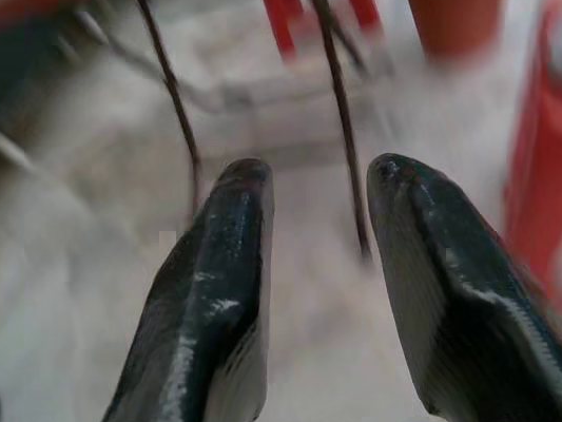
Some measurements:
(1) Determine whether point (180, 112) or point (421, 174) is closer to the camera. Tell me briefly.
Solution: It looks like point (421, 174) is nearer.
(2) Not the pixel distance, the real one: how far is point (548, 19) from point (428, 5)? Tell me briefly.
Solution: roughly 0.573 meters
(3) Which one is more distant from the lens: point (548, 19) or point (439, 10)? Tell me briefly.
Solution: The more distant is point (439, 10).
(4) distance camera point (428, 5)
Tell me briefly.
Solution: 0.942 meters from the camera.
